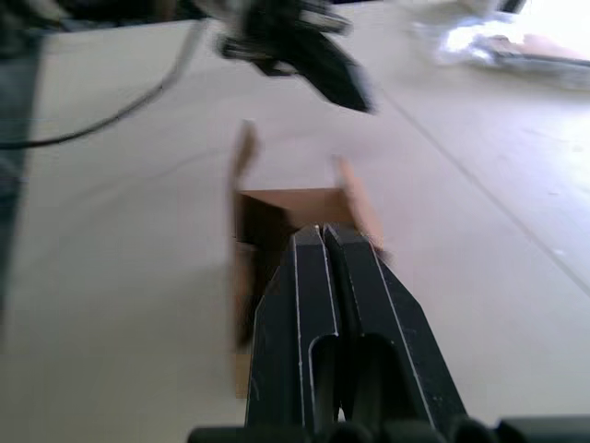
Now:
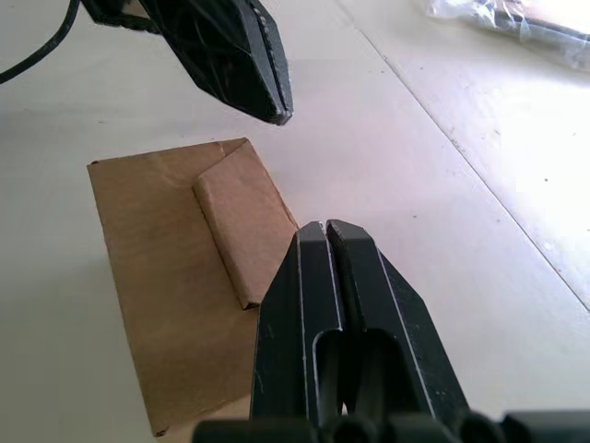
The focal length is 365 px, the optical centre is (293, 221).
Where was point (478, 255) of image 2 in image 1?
[493, 263]
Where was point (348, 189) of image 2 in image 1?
[376, 220]
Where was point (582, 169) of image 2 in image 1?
[587, 180]
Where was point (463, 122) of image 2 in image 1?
[471, 152]
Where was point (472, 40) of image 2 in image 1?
[474, 79]
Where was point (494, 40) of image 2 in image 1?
[495, 76]
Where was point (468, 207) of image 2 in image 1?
[481, 224]
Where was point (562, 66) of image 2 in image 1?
[563, 90]
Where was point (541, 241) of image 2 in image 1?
[550, 247]
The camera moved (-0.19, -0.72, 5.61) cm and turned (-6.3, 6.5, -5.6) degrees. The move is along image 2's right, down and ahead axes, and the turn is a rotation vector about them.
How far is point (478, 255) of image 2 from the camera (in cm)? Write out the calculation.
Match in image 1: (493, 263)
Lens distortion: small
Without the rotation = (493, 263) rotated by (6.3, -6.5, 5.6) degrees = (438, 238)
Shift in x = 438 - 478 = -40 px
Pixels from centre = 438 - 293 = 145 px
Depth = (focal length · move right - pixels from centre · move ahead) / shift = (365 · (-0.19) - 145 · 5.61) / (-40) = (-69.35 - 813.45) / (-40) = -882.8 / (-40) = 22.1 cm
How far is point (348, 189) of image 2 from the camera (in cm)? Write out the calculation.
Match in image 1: (376, 220)
Lens distortion: small
Without the rotation = (376, 220) rotated by (6.3, -6.5, 5.6) degrees = (335, 186)
Shift in x = 335 - 348 = -13 px
Pixels from centre = 335 - 293 = 42 px
Depth = (focal length · move right - pixels from centre · move ahead) / shift = (365 · (-0.19) - 42 · 5.61) / (-13) = (-69.35 - 235.62) / (-13) = -304.97 / (-13) = 23.5 cm
